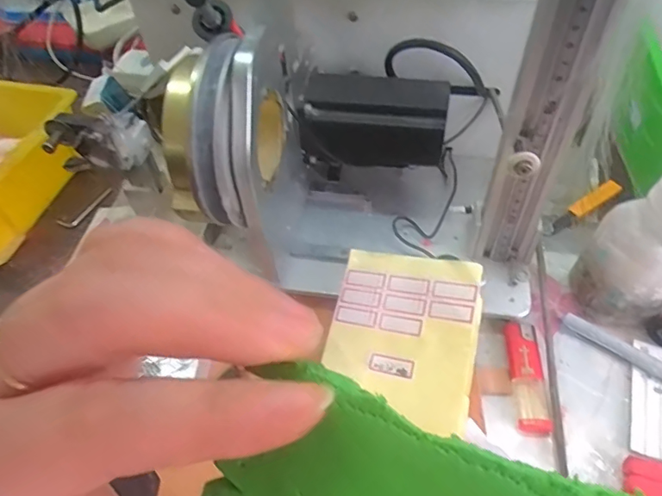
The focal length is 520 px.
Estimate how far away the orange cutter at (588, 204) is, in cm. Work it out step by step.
Edges: (544, 232), (618, 184)
True size across the view ≈ 8.3 cm
Apparent size = √((618 - 544)² + (232 - 184)²) = 88 px
Distance = focal length × true size / apparent size = 520 × 8.3 / 88 = 49.0 cm
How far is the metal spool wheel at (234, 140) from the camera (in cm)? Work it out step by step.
Edges: (230, 33), (230, 225)
True size across the view ≈ 13.5 cm
Apparent size = 225 - 33 = 192 px
Distance = focal length × true size / apparent size = 520 × 13.5 / 192 = 36.6 cm
